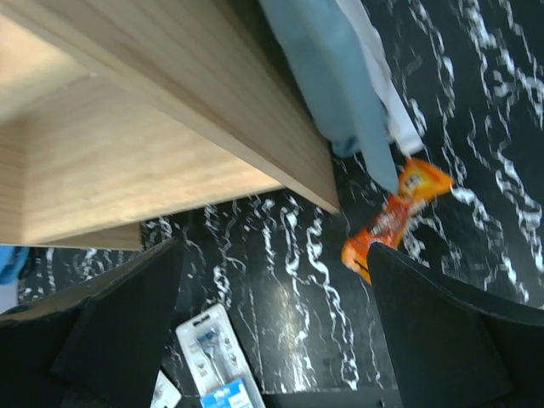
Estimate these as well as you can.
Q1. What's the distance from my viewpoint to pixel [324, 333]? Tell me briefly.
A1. I'd say 19.1 inches.

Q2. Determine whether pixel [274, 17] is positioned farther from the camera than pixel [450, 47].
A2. no

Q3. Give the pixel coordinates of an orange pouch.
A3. [391, 221]

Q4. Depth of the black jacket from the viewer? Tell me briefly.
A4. I don't see the black jacket anywhere in the frame.

